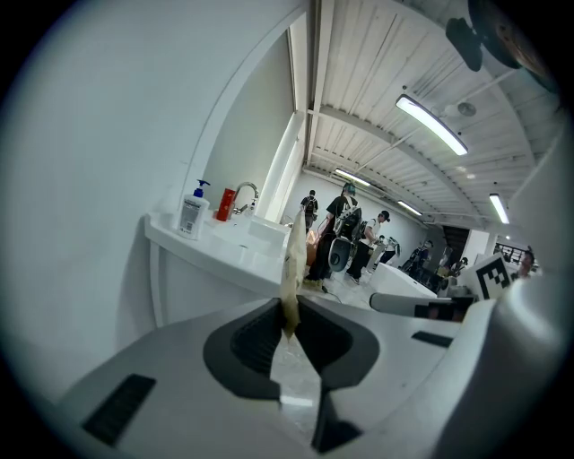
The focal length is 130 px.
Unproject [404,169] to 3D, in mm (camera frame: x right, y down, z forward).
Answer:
(2940, -1507, 2599)

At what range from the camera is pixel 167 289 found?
38.5 centimetres

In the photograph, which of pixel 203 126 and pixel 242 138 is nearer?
pixel 203 126

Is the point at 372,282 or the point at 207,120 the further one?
the point at 372,282

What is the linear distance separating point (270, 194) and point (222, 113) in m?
1.622

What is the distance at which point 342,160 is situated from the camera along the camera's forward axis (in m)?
3.599

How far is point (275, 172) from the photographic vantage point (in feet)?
6.659

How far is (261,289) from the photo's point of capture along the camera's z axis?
1.100 ft

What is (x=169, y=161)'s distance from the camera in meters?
0.345

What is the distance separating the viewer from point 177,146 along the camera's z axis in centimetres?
34.5

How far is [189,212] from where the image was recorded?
1.280ft

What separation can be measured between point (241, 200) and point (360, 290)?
103.52 inches

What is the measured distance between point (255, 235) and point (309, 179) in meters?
3.627

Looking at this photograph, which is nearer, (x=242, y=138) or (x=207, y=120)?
(x=207, y=120)

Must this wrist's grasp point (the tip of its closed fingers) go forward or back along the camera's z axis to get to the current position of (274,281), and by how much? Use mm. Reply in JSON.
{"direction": "forward", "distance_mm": 224}

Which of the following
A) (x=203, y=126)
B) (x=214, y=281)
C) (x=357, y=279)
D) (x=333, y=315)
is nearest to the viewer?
(x=333, y=315)

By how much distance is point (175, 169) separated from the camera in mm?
383

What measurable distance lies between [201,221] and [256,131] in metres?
1.147

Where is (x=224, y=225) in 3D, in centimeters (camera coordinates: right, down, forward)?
(-33.3, -2.4, 69.1)

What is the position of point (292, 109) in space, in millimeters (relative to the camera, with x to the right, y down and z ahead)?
(102, -1968, 1786)

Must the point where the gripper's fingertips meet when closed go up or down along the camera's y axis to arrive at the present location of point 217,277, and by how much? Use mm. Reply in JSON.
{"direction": "down", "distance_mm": 83}

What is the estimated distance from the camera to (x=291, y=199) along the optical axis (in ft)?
14.101

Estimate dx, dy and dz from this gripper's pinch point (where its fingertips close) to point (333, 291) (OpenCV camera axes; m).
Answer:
(0.746, 0.952, 1.909)

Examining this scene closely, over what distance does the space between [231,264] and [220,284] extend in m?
0.086

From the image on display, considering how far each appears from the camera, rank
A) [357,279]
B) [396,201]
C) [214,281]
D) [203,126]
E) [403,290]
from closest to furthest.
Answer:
[214,281] → [203,126] → [403,290] → [357,279] → [396,201]

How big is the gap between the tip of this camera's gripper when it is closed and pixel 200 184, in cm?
46.1

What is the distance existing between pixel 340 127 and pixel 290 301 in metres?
3.294
